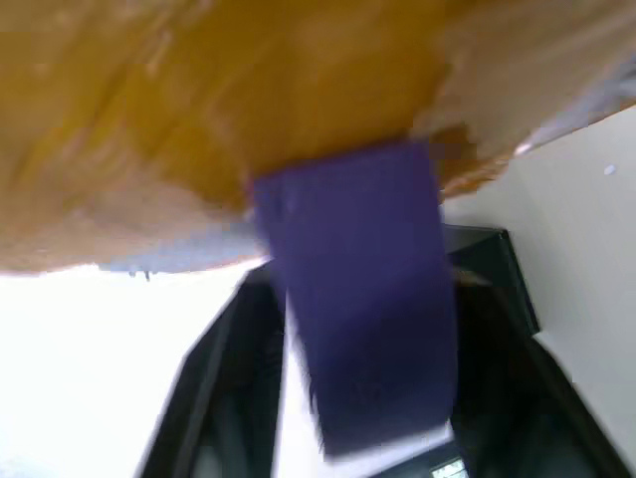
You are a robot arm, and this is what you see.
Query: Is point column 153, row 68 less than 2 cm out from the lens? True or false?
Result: false
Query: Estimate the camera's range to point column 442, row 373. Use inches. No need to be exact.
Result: I'd say 3 in.
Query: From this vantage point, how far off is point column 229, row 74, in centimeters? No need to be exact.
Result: Looks like 4 cm.
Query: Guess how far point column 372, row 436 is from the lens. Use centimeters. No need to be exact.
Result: It's 7 cm away.
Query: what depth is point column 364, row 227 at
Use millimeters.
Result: It's roughly 58 mm from the lens.
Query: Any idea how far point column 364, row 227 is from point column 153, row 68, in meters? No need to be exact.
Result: 0.03 m
